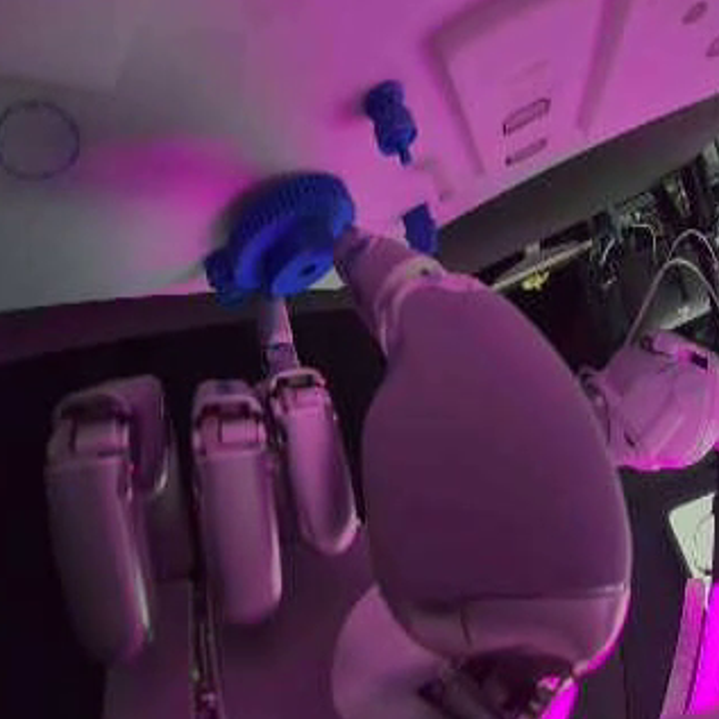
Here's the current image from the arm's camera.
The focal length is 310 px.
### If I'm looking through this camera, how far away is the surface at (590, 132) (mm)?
roughly 143 mm

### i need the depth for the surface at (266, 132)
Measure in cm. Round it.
roughly 9 cm

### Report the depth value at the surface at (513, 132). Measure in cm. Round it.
roughly 12 cm

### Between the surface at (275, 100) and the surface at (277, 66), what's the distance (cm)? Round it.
roughly 1 cm

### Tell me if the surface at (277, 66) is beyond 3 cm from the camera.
yes

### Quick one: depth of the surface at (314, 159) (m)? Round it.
roughly 0.11 m

